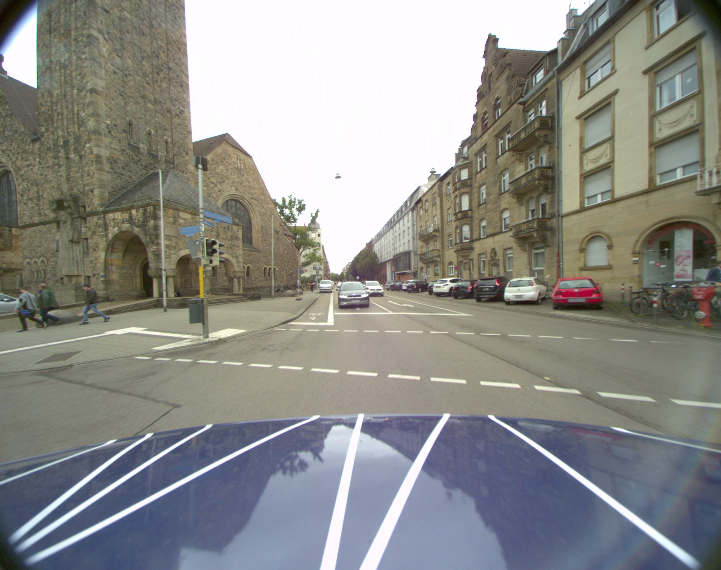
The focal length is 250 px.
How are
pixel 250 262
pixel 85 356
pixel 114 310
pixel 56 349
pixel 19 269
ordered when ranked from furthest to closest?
pixel 250 262 > pixel 19 269 > pixel 114 310 > pixel 56 349 > pixel 85 356

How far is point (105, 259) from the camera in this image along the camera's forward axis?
17532mm

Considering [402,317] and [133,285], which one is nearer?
[402,317]

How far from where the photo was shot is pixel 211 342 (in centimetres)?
829

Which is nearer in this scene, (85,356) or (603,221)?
(85,356)

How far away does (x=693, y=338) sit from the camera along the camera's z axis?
21.4 feet

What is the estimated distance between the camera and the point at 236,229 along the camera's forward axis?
71.4 ft

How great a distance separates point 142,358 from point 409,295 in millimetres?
24780

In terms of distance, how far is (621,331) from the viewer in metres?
7.69

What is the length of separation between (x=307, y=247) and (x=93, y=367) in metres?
62.8

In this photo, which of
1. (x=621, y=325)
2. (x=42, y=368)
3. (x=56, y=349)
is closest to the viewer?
(x=42, y=368)

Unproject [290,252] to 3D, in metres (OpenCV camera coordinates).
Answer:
(-12.20, -6.08, 43.11)

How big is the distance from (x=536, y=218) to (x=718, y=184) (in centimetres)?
948

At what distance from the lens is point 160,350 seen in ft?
24.1

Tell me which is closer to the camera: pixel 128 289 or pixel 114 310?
pixel 114 310

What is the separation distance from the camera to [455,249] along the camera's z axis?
109 feet

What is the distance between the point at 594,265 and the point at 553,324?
10276 millimetres

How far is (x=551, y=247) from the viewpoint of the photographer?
727 inches

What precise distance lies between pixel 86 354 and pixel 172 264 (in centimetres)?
1114

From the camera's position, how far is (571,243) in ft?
55.3

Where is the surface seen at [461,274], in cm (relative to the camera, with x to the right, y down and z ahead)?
(1259, -165, 3196)

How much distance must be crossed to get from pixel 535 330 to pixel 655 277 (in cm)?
1161

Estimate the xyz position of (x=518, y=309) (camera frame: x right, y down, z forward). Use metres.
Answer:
(8.40, 1.13, 13.57)
